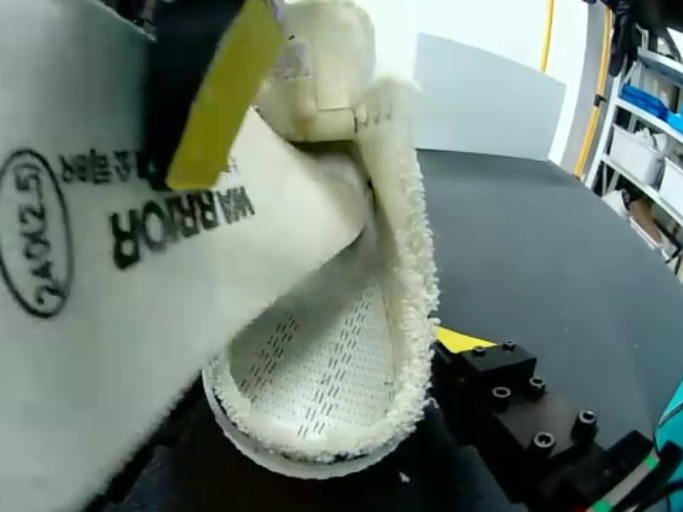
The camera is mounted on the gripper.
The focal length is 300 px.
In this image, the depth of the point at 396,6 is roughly 994mm.
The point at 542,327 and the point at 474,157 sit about 270mm from each other.
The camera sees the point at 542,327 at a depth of 141mm.
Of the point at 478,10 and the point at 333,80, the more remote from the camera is the point at 478,10.
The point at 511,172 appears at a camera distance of 324mm.
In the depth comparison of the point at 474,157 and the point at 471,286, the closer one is the point at 471,286.
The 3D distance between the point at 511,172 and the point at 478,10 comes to 1359mm.
